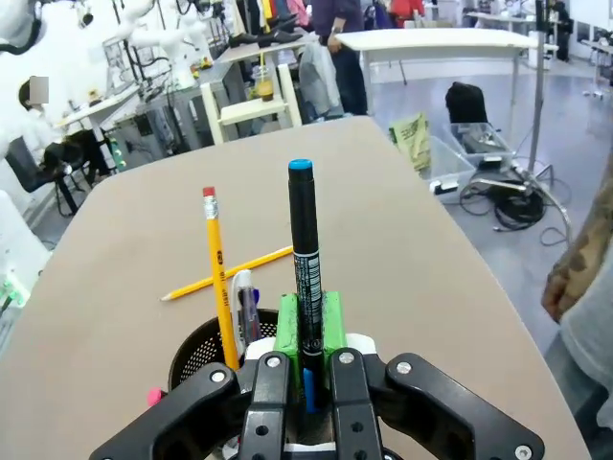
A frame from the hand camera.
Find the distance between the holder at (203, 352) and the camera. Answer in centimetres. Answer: 19.1 cm
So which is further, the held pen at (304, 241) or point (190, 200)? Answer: Point (190, 200)
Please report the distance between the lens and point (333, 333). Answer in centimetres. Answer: 11.5 cm
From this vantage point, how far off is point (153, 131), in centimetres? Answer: 193.9 cm
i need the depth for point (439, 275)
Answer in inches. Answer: 12.3 in
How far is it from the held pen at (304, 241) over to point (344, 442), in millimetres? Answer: 64 mm
